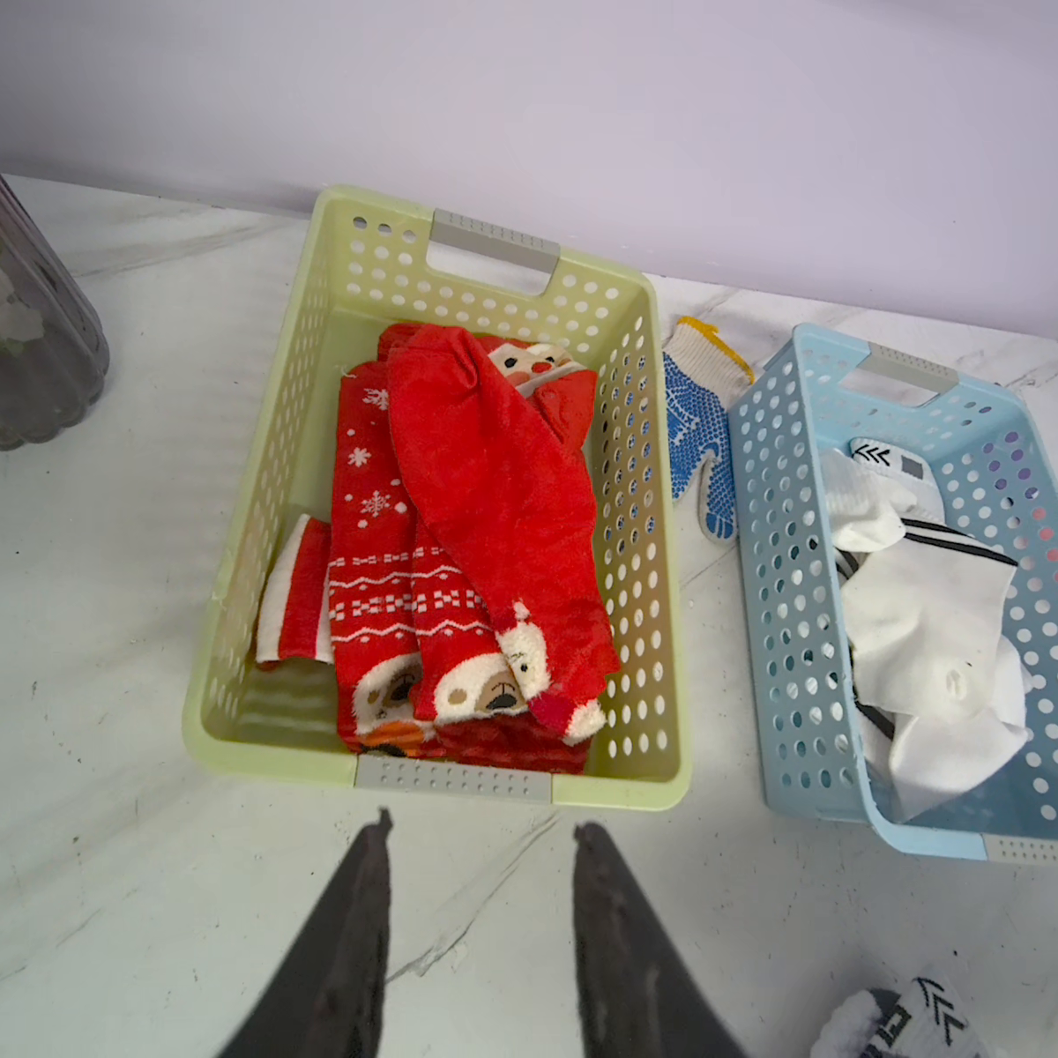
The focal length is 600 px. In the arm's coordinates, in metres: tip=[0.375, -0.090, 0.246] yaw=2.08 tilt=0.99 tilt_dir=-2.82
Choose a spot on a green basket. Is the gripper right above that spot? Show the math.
Green basket: at (260, 718)
Going straight down, the gripper lands at: (367, 861)
Offset right in the picture ≈ -0.058 m
Offset up in the picture ≈ 0.060 m
Picture right, in the arm's axes = (cos(yaw), sin(yaw)) = (cos(2.08), sin(2.08)) = (-0.487, 0.873)
Picture up, in the arm's axes = (-sin(yaw), cos(yaw)) = (-0.873, -0.487)
Move = offset right · picture right + offset up · picture up = -0.058 · (-0.487, 0.873) + 0.060 · (-0.873, -0.487) = (-0.024, -0.080) m
Goal = tip + move = (0.375, -0.090) + (-0.024, -0.080) = (0.351, -0.170) m
Length of the move = √((-0.024)² + (-0.080)²) = 0.084 m
Lined up (within 0.02 m)? 0.084 ≥ 0.02, so no
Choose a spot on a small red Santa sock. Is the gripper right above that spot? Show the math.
Small red Santa sock: at (495, 479)
Going straight down, the gripper lands at: (367, 861)
Offset right in the picture ≈ 0.044 m
Offset up in the picture ≈ 0.163 m
Picture right, in the arm's axes = (cos(yaw), sin(yaw)) = (cos(2.08), sin(2.08)) = (-0.487, 0.873)
Picture up, in the arm's axes = (-sin(yaw), cos(yaw)) = (-0.873, -0.487)
Move = offset right · picture right + offset up · picture up = 0.044 · (-0.487, 0.873) + 0.163 · (-0.873, -0.487) = (-0.164, -0.041) m
Goal = tip + move = (0.375, -0.090) + (-0.164, -0.041) = (0.211, -0.131) m
Length of the move = √((-0.164)² + (-0.041)²) = 0.169 m
Lined up (within 0.02 m)? 0.169 ≥ 0.02, so no
